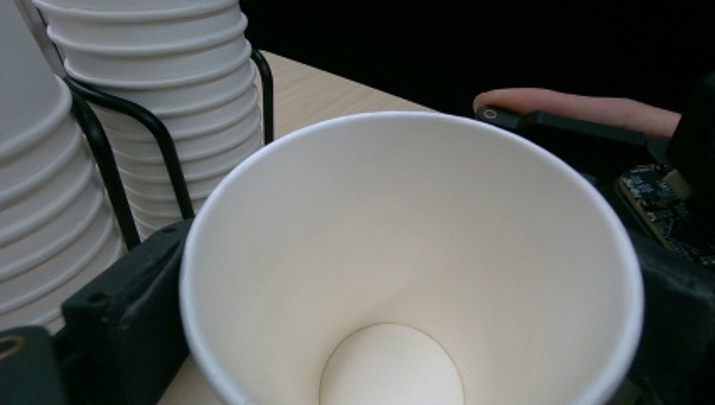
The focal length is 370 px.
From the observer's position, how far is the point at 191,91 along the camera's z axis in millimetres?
169

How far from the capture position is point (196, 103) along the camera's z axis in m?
0.172

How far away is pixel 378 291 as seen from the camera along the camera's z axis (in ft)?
0.461

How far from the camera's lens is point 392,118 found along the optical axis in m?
0.095

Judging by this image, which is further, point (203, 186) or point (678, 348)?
point (203, 186)

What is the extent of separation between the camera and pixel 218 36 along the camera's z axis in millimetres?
167

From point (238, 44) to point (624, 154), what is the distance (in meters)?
0.177

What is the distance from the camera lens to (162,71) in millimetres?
158

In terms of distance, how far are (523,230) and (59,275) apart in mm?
165

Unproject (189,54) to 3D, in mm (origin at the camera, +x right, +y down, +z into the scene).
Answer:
(-74, -65, 161)

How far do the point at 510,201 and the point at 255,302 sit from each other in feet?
0.221

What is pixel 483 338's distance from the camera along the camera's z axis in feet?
0.373

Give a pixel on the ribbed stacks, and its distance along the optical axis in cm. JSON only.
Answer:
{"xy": [161, 102], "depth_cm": 16.4}

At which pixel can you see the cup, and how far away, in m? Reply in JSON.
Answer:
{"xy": [405, 279], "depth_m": 0.134}

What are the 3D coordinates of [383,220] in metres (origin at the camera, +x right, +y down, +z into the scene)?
(0.008, 0.005, 0.115)

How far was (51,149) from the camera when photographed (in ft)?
0.412

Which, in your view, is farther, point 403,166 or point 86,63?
point 86,63

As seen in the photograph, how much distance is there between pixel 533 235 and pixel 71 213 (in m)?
0.160

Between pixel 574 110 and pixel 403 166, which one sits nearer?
pixel 403 166
